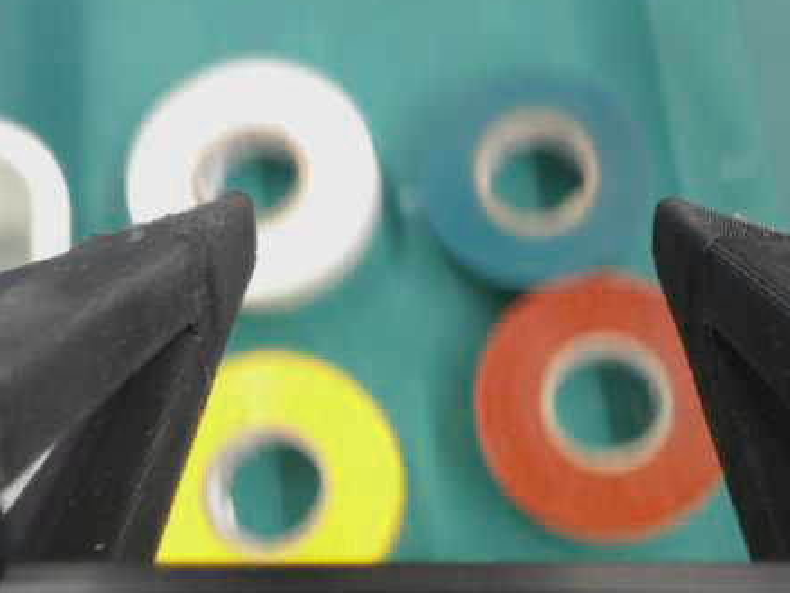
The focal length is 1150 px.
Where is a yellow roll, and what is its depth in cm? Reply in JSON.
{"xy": [280, 395], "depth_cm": 33.4}
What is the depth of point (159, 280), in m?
0.128
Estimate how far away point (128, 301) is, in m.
0.119
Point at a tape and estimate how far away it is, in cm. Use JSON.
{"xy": [628, 492], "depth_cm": 31.9}
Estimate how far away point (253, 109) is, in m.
0.365
